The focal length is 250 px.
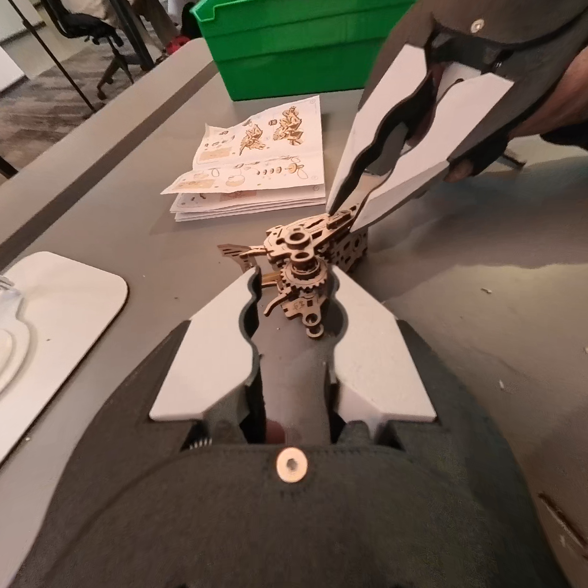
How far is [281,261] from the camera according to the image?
0.159 metres

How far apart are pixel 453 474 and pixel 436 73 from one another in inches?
8.36

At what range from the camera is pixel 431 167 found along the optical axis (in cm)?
13.7

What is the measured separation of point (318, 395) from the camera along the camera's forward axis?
161 millimetres

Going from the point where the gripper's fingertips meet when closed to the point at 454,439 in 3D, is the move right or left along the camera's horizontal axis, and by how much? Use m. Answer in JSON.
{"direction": "right", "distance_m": 0.037}

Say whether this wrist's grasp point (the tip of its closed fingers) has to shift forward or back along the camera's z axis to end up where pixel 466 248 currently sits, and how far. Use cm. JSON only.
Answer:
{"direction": "forward", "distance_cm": 4.4}

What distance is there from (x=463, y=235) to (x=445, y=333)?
0.090 meters

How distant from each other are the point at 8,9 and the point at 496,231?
586.0cm

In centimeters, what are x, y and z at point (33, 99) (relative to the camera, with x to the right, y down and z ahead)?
(-294.2, -219.4, 278.9)

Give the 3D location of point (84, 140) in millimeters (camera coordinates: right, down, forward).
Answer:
(-351, -258, 414)

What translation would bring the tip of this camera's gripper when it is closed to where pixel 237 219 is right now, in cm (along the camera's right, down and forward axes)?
(-5.9, -6.3, 10.5)

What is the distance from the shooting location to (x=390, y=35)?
0.490ft

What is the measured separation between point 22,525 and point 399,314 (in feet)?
0.899

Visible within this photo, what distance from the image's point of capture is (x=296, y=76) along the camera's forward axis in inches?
13.67

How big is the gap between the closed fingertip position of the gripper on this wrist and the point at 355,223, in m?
0.053

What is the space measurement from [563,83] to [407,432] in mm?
204

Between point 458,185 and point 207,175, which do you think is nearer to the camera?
point 458,185

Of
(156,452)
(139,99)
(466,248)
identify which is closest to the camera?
(156,452)

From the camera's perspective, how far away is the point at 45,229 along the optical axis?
0.304 m

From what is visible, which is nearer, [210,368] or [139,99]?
[210,368]

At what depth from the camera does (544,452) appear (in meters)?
0.129

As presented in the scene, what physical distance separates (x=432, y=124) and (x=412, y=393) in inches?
5.79

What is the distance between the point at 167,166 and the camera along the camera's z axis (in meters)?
0.331

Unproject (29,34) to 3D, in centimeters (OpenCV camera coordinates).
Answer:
(-354.4, -347.5, 330.3)

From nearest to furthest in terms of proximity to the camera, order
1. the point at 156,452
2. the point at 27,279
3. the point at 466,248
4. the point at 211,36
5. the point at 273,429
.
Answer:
the point at 156,452 → the point at 273,429 → the point at 466,248 → the point at 27,279 → the point at 211,36

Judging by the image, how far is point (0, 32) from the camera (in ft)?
10.010

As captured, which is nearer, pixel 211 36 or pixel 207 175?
pixel 207 175
